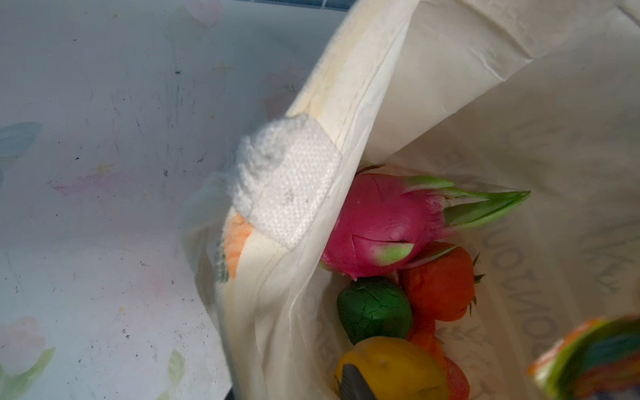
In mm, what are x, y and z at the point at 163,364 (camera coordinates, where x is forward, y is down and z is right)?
(239, 156, -158)

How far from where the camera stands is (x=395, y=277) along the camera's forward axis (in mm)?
223

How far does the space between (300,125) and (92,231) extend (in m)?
0.30

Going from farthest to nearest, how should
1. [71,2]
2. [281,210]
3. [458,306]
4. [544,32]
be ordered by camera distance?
1. [71,2]
2. [458,306]
3. [544,32]
4. [281,210]

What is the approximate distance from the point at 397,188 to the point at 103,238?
29.6 centimetres

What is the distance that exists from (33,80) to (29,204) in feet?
0.46

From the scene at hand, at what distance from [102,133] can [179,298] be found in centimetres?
20.1

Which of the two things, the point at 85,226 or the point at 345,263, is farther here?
the point at 85,226

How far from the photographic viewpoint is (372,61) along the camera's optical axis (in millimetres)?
85

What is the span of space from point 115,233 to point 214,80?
0.22m

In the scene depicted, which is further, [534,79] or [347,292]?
[347,292]

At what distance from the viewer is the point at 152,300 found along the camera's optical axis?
10.00 inches

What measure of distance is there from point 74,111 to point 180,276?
220mm

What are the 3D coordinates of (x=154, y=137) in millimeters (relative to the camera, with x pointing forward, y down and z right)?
(310, -69, -203)

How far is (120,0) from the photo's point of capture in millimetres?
356

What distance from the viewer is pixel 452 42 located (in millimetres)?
138

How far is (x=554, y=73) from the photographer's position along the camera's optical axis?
0.510 feet

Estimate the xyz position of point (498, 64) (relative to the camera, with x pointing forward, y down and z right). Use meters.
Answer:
(0.140, -0.059, 0.084)

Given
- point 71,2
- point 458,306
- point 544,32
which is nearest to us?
point 544,32

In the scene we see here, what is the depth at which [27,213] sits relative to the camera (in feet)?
0.80

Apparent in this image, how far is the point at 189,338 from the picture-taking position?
0.25 m

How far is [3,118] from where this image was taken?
26.4 cm

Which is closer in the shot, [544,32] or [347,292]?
[544,32]
